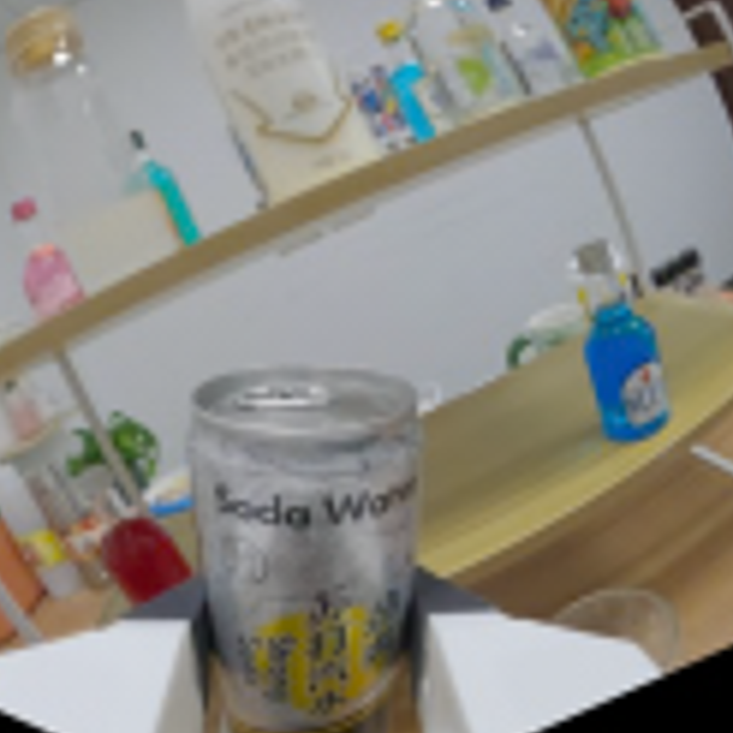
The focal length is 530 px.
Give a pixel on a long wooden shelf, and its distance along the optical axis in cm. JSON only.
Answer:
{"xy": [360, 175], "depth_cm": 17.6}

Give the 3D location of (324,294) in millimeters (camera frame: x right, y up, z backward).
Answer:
(-159, 276, -2008)

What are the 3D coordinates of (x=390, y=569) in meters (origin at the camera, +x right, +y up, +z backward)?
(0.006, -0.040, -0.097)

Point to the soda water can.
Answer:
(306, 569)

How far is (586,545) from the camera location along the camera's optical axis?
1.302 feet

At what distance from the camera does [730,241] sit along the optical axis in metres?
2.26

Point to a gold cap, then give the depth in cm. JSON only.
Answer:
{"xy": [44, 38], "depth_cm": 16.6}

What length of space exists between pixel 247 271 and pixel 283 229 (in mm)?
1851

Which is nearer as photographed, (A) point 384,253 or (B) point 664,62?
(B) point 664,62

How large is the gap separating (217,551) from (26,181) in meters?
2.29

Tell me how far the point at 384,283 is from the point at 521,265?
59.6 cm

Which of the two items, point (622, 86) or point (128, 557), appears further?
point (128, 557)

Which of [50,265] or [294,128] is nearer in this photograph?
[294,128]

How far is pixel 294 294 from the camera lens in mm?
1992

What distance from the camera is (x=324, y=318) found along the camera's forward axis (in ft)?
6.65

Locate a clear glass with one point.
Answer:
(616, 622)

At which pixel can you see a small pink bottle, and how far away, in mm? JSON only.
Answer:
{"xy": [50, 271], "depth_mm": 283}

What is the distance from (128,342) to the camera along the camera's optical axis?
1937mm

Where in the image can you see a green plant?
(128,443)

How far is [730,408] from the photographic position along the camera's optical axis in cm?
22.5

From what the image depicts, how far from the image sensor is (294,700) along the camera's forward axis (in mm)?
94

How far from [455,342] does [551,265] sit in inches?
21.40

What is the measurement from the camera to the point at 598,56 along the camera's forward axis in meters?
0.21
